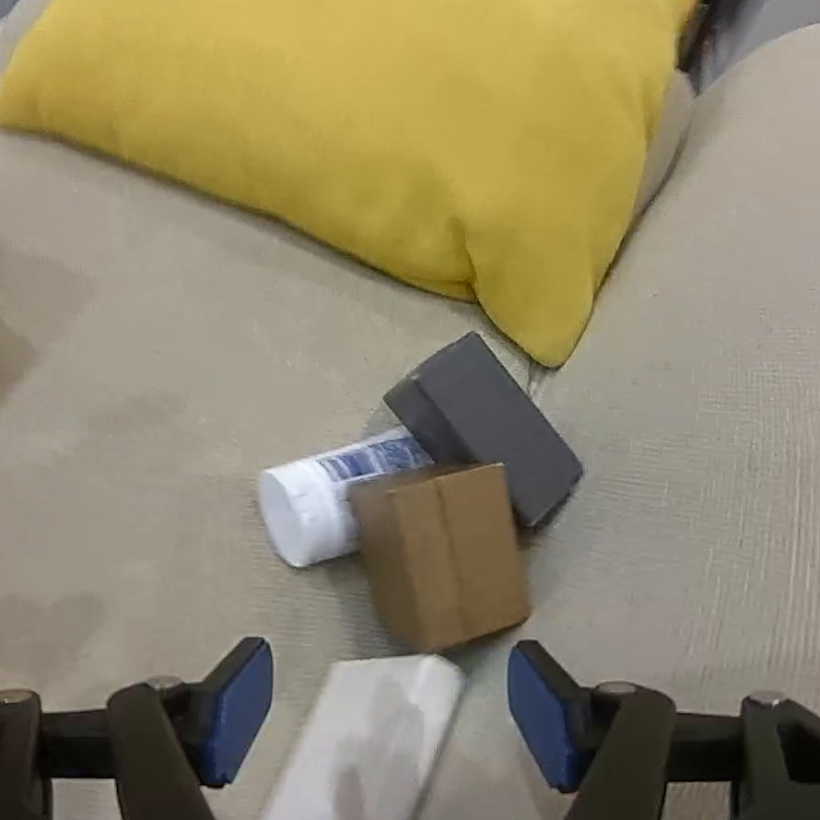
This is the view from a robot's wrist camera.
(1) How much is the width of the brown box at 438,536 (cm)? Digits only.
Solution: 5.6
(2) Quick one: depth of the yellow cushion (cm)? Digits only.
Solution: 31.9
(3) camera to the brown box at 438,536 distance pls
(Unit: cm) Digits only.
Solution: 22.6
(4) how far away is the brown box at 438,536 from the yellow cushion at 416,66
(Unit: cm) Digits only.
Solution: 26.0
